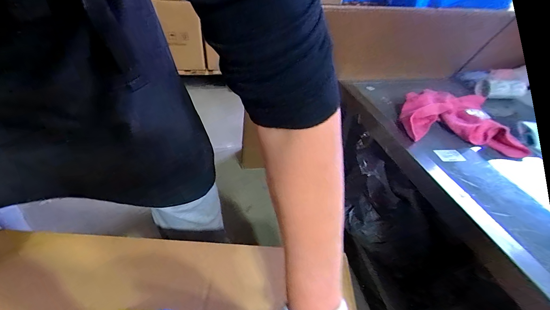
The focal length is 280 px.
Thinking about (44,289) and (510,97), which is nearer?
(44,289)

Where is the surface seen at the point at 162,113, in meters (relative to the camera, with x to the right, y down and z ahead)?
(-0.165, -0.061, 0.413)

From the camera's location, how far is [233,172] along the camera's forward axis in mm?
1126

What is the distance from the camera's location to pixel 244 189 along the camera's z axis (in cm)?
108.8

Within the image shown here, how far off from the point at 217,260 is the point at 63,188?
0.277 metres

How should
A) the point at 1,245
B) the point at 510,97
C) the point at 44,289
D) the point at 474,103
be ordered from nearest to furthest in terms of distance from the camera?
the point at 44,289, the point at 1,245, the point at 474,103, the point at 510,97

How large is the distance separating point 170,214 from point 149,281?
17.2 centimetres

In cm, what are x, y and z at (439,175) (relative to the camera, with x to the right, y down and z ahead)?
(24.1, 3.0, 41.3)

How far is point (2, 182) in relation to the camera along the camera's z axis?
1.320 feet

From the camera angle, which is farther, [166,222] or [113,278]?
[166,222]

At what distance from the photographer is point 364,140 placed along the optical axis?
579 millimetres

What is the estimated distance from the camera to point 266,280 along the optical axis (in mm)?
365

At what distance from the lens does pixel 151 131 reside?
400 mm

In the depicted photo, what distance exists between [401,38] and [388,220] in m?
0.359

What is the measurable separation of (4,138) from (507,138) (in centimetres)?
74.4

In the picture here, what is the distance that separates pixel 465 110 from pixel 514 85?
157 millimetres

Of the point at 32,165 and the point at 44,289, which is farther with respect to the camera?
the point at 32,165

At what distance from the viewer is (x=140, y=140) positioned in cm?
38.7

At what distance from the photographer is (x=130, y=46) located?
36.6cm

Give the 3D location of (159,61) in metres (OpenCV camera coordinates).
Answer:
(-0.169, -0.137, 0.411)

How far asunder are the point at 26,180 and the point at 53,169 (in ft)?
0.147

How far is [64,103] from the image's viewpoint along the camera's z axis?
14.18 inches

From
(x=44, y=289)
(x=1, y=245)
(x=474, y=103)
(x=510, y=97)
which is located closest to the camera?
(x=44, y=289)
